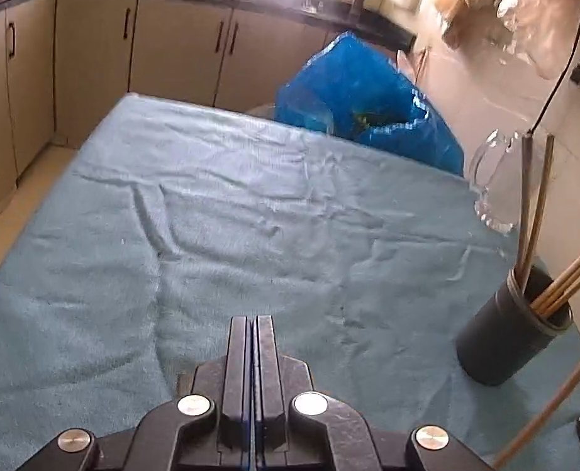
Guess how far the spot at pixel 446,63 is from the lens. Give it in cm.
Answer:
110.9 cm
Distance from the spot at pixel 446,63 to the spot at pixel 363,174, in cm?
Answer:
83.2 cm
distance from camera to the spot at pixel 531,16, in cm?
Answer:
59.2 cm
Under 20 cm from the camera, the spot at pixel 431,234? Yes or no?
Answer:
No
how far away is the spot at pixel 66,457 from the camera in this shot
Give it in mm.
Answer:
58 mm
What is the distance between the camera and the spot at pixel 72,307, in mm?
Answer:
262 mm
